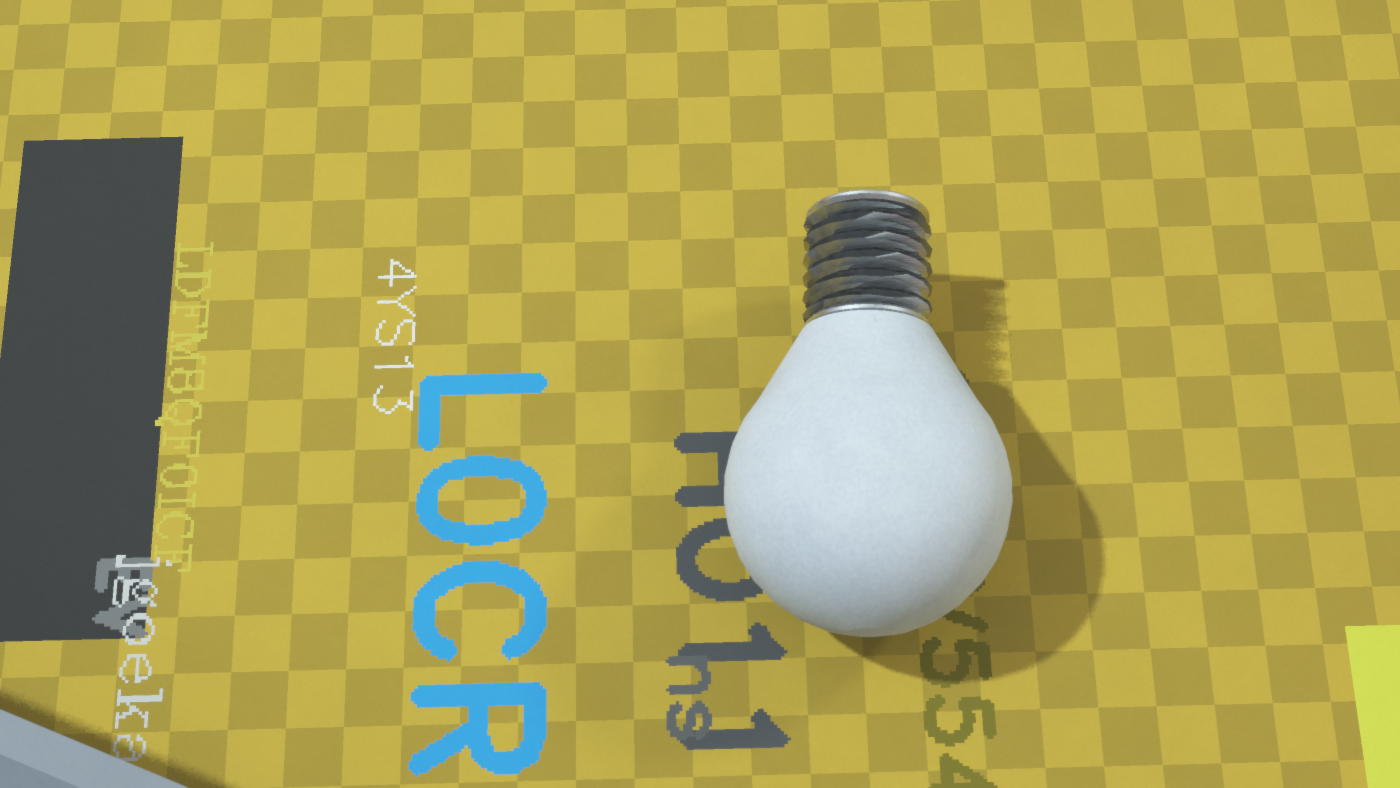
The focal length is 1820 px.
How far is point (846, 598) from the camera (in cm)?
32.7
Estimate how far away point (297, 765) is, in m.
0.358
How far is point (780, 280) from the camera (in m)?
0.391
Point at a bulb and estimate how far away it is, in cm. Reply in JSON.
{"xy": [867, 440], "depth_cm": 32.2}
